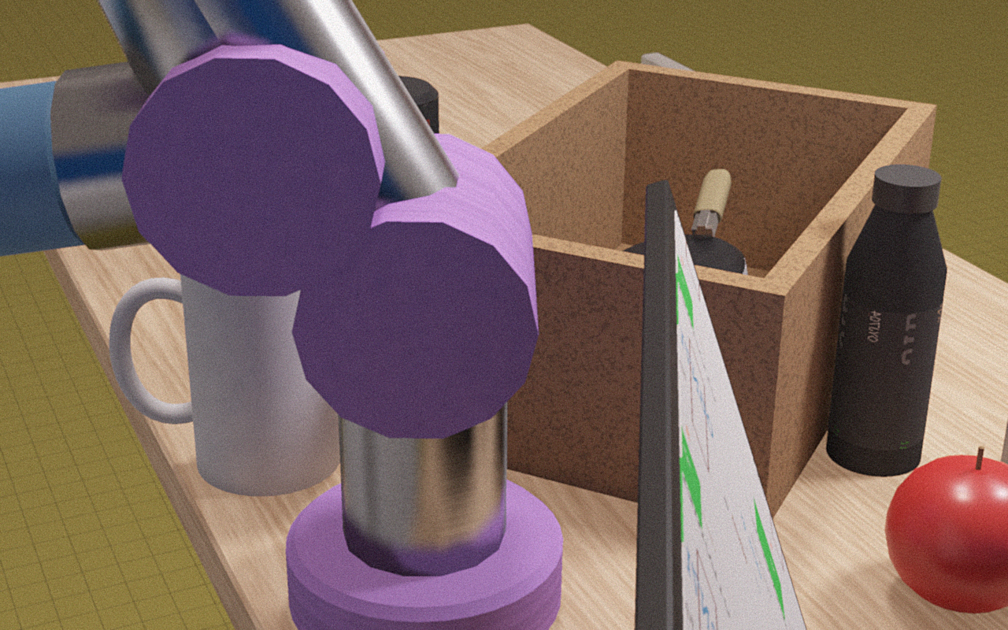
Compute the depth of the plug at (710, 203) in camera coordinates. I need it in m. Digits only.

0.877

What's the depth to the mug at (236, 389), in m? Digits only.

0.715

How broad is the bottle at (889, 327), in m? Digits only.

0.046

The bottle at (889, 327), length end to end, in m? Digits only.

0.152

